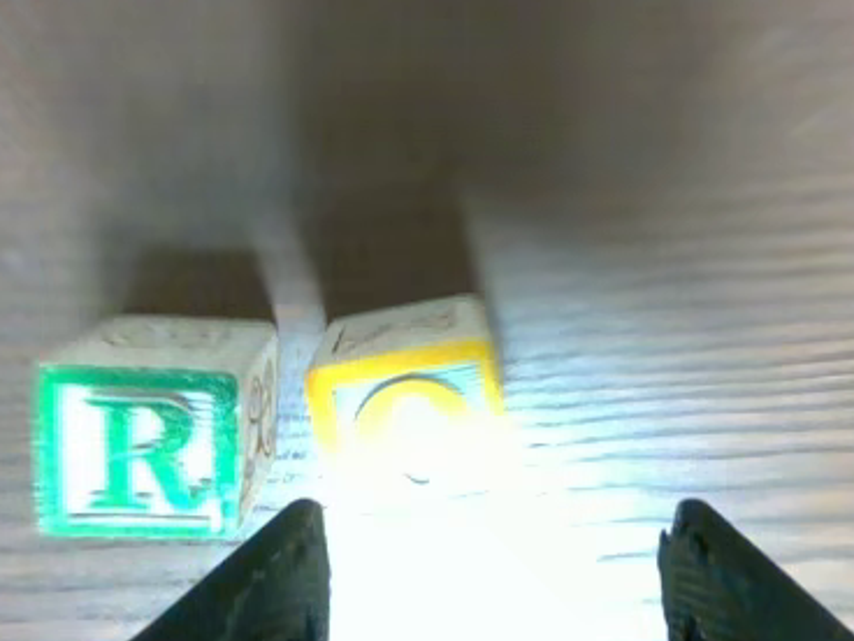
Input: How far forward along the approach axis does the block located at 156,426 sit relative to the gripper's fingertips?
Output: 2.1 cm.
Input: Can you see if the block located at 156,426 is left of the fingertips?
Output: Yes.
